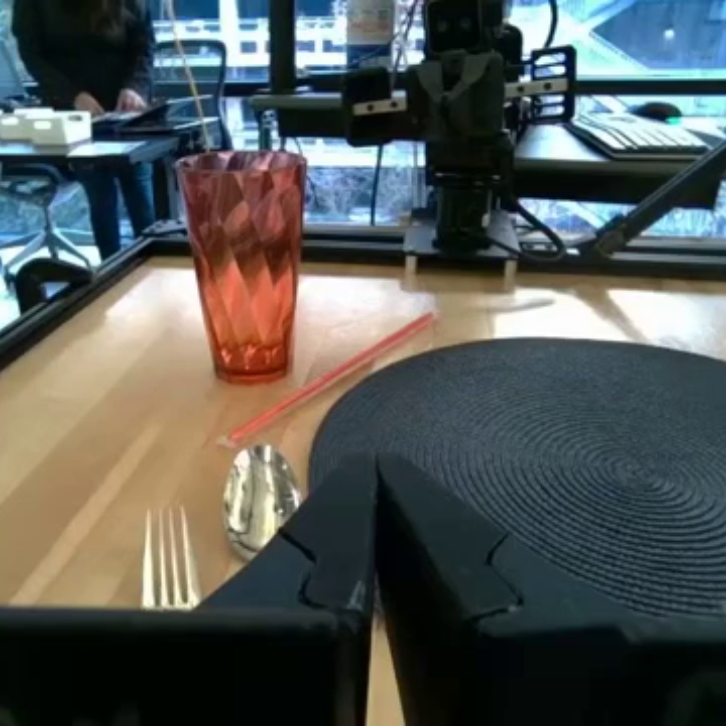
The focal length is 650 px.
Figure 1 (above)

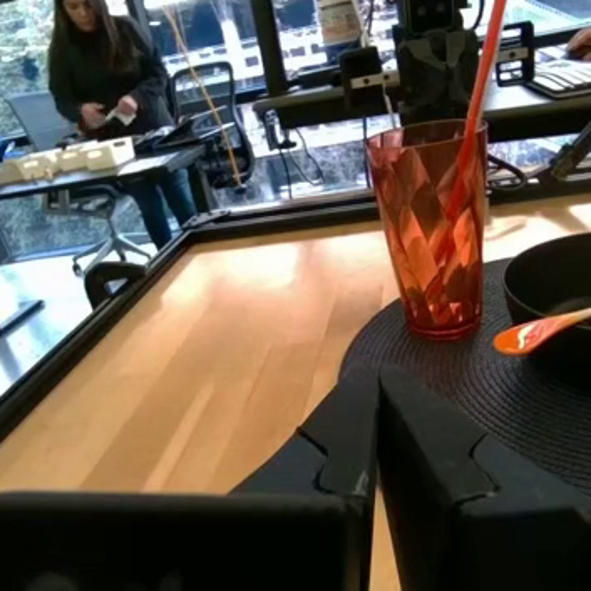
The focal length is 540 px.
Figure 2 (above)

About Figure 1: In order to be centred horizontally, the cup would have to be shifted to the right.
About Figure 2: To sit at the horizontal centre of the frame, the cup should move left.
